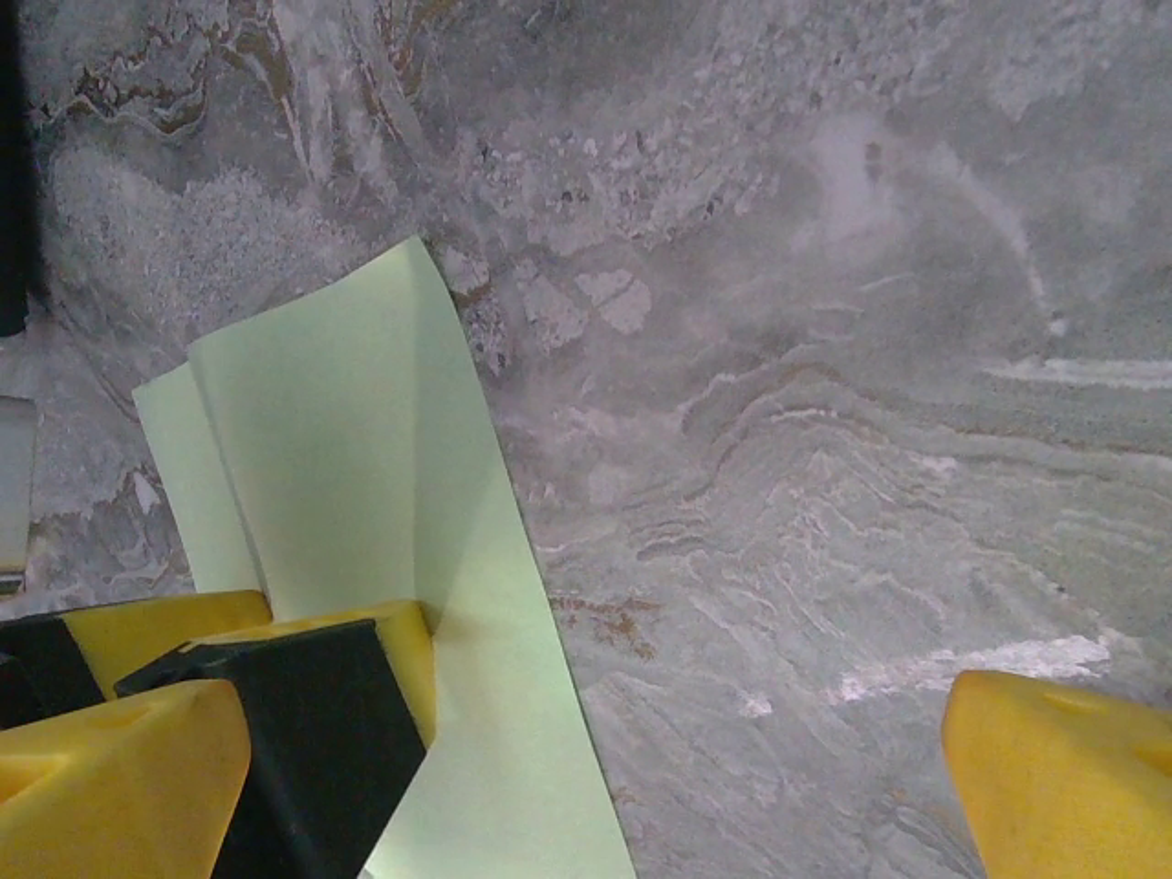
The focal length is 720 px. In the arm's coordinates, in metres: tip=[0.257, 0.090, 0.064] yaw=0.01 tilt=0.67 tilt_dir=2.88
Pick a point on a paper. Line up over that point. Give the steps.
Paper: pixel (348, 423)
Going straight down, the gripper lands at: (764, 566)
Error right in the picture ≈ -0.122 m
Error up in the picture ≈ 0.011 m
Picture right, in the arm's axes = (cos(yaw), sin(yaw)) = (cos(0.01), sin(0.01)) = (1.000, 0.010)
Picture up, in the arm's axes = (-sin(yaw), cos(yaw)) = (-0.010, 1.000)
Move = error right * picture right + error up * picture up = -0.122 * (1.000, 0.010) + 0.011 * (-0.010, 1.000) = (-0.122, 0.010) m
Goal = tip + move = (0.257, 0.090) + (-0.122, 0.010) = (0.135, 0.100) m
Distance to move = sqrt((-0.122)^2 + 0.010^2) = 0.122 m
Lined up before moving (within 0.02 m)? 0.122 >= 0.02, so no
